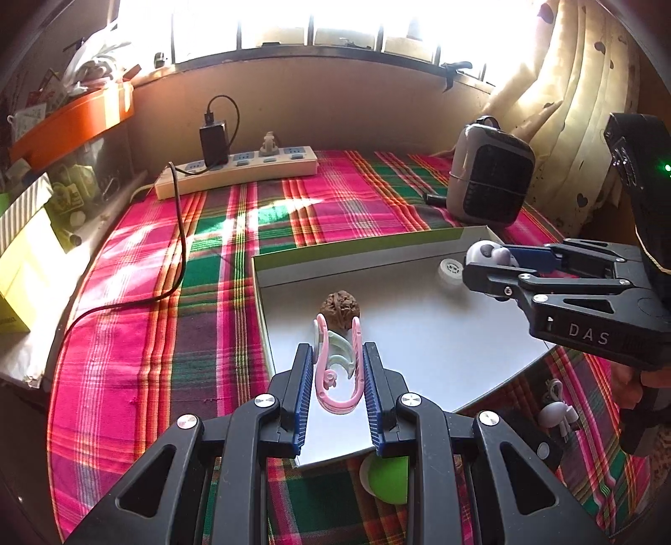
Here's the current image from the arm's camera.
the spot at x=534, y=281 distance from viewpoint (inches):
4.2
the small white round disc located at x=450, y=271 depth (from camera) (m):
0.211
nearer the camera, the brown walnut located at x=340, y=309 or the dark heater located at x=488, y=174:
brown walnut
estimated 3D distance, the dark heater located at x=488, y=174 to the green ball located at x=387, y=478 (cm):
31.4
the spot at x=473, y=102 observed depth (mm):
436
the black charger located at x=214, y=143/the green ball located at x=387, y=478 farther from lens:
black charger
